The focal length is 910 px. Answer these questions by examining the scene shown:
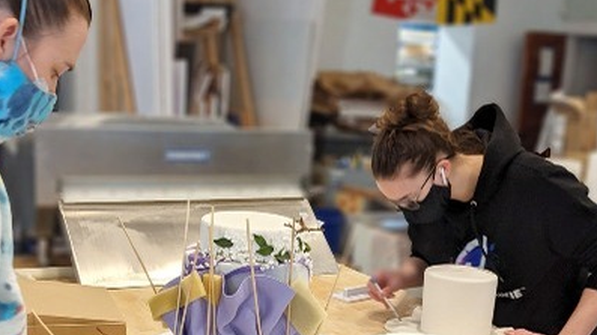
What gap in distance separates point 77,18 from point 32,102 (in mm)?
94

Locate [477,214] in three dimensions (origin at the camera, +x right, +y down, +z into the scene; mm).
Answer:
(315, 82, 1589)

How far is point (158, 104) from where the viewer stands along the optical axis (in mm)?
3168

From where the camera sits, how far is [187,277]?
4.02ft

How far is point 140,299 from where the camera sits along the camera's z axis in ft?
5.21

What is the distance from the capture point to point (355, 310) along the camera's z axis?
5.60 ft

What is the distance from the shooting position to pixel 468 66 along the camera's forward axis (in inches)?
212

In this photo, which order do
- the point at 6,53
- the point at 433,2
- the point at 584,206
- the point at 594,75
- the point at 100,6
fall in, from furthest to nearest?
the point at 594,75
the point at 433,2
the point at 100,6
the point at 584,206
the point at 6,53

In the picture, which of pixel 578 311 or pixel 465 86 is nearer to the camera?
pixel 578 311

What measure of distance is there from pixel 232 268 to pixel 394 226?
0.79 metres

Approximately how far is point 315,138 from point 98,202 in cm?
163

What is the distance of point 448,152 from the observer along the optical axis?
1575mm

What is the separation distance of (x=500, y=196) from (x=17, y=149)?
2.85ft

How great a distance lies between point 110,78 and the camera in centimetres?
306

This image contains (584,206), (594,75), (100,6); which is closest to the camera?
(584,206)

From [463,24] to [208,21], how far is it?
1774 mm

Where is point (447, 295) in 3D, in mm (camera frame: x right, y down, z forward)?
(252, 217, 1528)

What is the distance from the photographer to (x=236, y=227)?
4.32 ft

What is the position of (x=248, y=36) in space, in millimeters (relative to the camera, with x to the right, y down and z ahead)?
(-230, -607, 4234)

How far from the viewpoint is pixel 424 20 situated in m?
5.04

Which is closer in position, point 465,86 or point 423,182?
point 423,182

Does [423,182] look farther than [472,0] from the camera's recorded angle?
No

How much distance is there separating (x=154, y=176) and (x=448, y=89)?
11.8 feet
